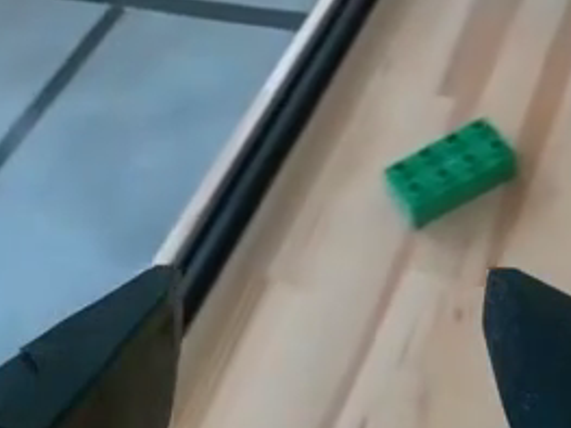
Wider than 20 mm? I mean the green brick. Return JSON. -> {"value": true}
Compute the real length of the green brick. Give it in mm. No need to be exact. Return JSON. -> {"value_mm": 68}
